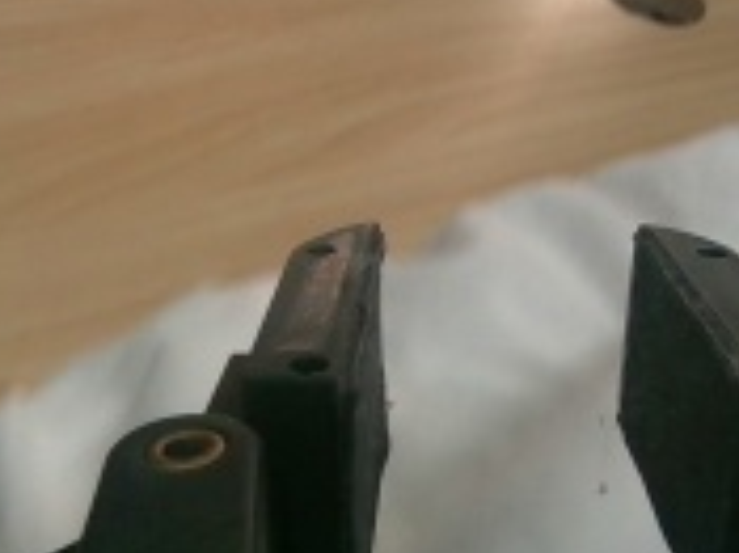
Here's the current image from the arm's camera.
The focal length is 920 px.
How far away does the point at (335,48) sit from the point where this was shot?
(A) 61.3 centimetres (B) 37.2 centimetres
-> B
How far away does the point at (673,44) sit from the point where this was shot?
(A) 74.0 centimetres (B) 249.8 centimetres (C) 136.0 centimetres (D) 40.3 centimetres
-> D
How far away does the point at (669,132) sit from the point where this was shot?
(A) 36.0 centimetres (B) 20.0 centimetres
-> A
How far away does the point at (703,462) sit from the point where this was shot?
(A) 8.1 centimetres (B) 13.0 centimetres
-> A
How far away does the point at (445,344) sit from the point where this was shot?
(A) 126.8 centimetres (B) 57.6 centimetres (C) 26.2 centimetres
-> C
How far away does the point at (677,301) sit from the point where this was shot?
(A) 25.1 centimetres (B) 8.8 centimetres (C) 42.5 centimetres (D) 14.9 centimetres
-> B
